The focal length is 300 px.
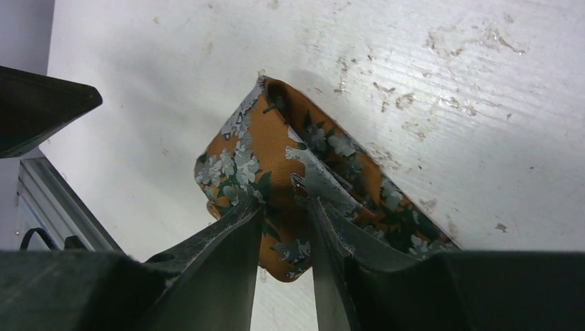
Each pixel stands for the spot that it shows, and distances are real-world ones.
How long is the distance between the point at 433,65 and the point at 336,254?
12.0cm

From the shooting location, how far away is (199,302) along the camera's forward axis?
0.05 metres

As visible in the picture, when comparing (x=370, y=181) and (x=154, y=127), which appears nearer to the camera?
(x=370, y=181)

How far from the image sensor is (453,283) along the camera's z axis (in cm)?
3.1

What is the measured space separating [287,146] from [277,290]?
0.12 metres

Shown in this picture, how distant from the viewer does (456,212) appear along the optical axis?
0.15 m

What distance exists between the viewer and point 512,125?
13.4 centimetres

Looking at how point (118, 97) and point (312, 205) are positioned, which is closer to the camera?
point (312, 205)

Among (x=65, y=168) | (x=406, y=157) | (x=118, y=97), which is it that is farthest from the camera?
(x=65, y=168)

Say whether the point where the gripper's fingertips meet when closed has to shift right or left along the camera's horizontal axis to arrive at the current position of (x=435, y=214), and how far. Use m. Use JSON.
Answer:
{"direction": "right", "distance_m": 0.078}

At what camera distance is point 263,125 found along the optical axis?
0.491ft

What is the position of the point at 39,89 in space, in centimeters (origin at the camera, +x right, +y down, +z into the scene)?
(-16.3, -4.9, 19.2)

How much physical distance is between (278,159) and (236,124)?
0.104ft

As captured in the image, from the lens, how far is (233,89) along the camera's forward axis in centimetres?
22.5

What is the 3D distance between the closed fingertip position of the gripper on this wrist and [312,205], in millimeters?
24

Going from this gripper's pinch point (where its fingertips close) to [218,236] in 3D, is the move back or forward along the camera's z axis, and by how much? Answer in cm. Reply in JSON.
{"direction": "back", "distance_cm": 6.0}

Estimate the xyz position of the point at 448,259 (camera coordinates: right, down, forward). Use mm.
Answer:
(18, 10, 33)

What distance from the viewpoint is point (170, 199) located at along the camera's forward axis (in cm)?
27.8

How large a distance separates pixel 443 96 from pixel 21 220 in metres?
0.65

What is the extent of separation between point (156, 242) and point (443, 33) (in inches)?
11.51

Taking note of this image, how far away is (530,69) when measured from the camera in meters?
0.13

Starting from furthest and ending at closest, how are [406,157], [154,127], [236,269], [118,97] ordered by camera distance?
[118,97]
[154,127]
[406,157]
[236,269]

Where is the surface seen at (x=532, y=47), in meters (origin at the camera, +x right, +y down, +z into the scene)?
(0.105, -0.051, 0.129)

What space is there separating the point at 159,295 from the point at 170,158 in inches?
9.71

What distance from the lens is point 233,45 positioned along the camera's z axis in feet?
0.73

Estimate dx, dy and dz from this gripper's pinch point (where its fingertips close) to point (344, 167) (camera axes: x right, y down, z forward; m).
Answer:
(0.034, -0.017, 0.021)

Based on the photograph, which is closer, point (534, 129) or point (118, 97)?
point (534, 129)
